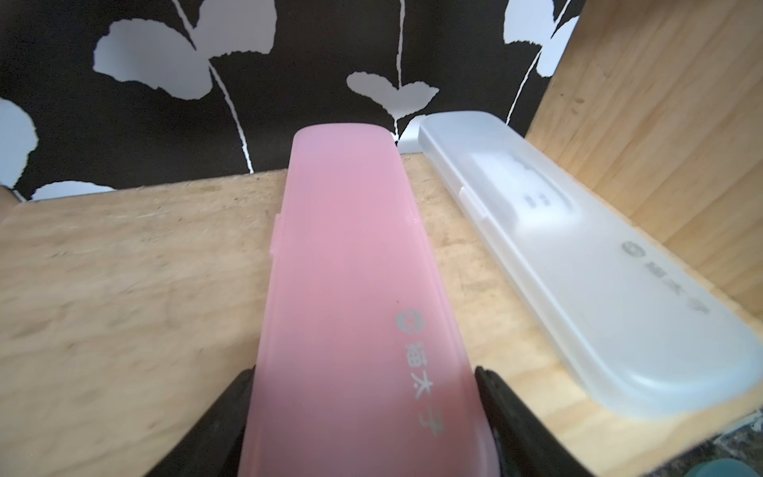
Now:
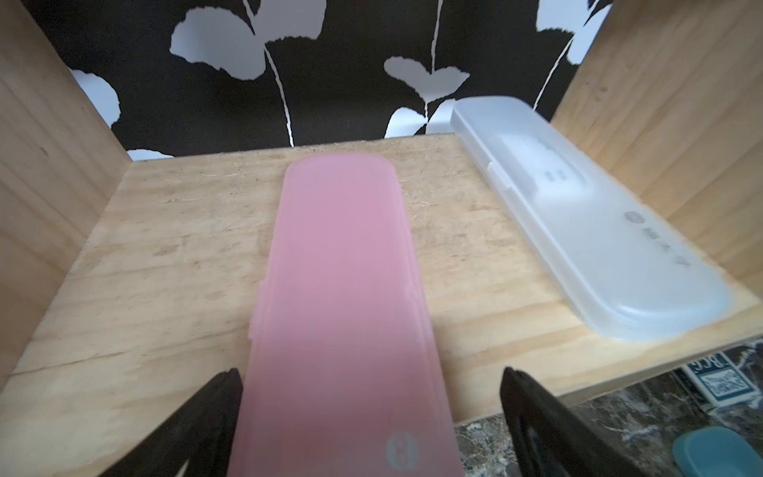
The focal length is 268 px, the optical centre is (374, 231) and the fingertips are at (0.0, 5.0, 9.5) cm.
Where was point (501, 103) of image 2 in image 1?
[471, 118]
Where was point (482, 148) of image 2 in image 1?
[452, 169]
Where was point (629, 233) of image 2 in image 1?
[630, 270]
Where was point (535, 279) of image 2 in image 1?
[523, 335]
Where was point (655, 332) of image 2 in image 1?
[679, 406]
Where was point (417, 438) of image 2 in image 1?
out of view
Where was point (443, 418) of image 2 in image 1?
out of view
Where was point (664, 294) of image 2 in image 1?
[686, 355]
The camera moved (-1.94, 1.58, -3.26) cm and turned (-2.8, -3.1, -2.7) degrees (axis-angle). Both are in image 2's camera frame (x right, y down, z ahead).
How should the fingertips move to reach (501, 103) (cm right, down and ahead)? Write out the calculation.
Match in image 1: (471, 118)
Lens distortion: small
With the camera's turn undone = (471, 118) rotated by (2.8, 3.1, 2.7) degrees = (496, 105)
Shift in x = 496 − 501 = -5 px, too small to triangulate
Depth ≈ 24.8 cm
Right of the camera ≈ 11.8 cm
Down from the camera ≈ -11.1 cm
Offset = (right, down, depth) − fingertips = (11.8, -11.1, 24.8) − (0.0, 5.0, 9.5) = (11.8, -16.1, 15.3) cm
Between the fingers? no
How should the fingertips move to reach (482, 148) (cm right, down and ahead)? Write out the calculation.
Match in image 1: (452, 169)
Lens distortion: small
With the camera's turn undone = (452, 169) rotated by (2.8, 3.1, 2.7) degrees = (472, 158)
Shift in x = 472 − 482 = -10 px
Pixels from centre = 472 − 374 = 98 px
Depth = (focal length × move right − pixels from centre × move ahead) ÷ shift = (268 × (-1.94) − 98 × (-3.26)) ÷ (-10) = (-519.92 − (-319.48)) ÷ (-10) = -200.44 ÷ (-10) = 20.0 cm
Right of the camera ≈ 8.1 cm
Down from the camera ≈ -5.9 cm
Offset = (right, down, depth) − fingertips = (8.1, -5.9, 20.0) − (0.0, 5.0, 9.5) = (8.1, -10.9, 10.5) cm
Between the fingers? no
